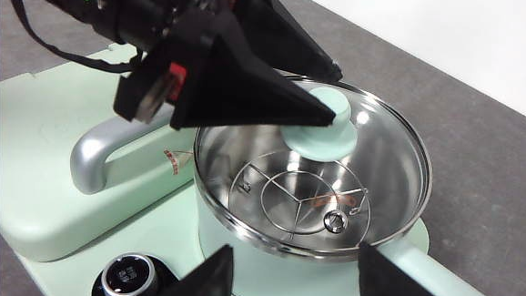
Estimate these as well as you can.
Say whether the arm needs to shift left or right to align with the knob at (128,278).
From what I can see, left.

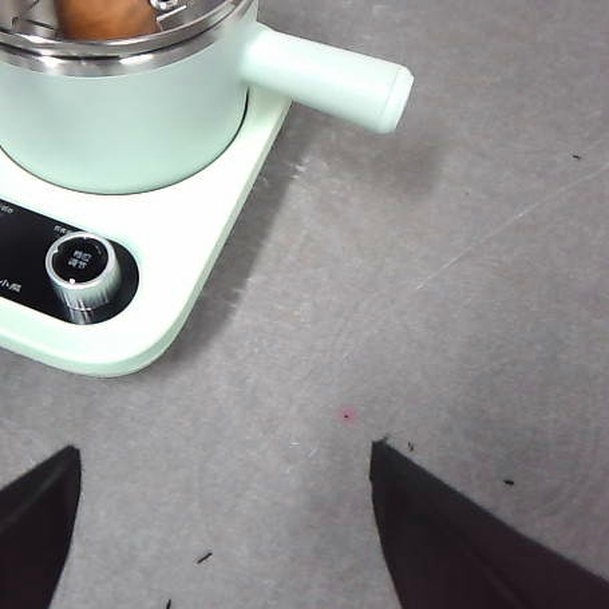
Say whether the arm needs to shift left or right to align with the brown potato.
From what I can see, left.

